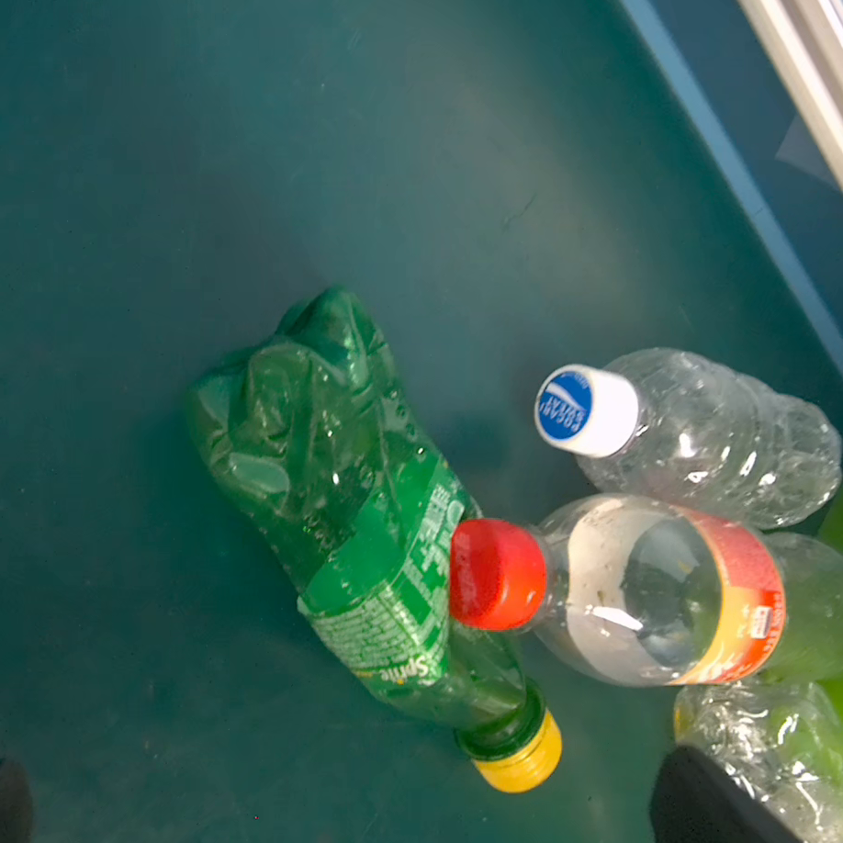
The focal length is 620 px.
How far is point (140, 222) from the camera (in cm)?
18.6
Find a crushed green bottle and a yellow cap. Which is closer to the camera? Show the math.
Crushed green bottle: pixel (320, 455), depth ≈ 14.9 cm
Yellow cap: pixel (515, 772), depth ≈ 18.8 cm
Comparison: 14.9 < 18.8
Answer: crushed green bottle
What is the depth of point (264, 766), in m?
0.17
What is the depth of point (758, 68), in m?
0.35
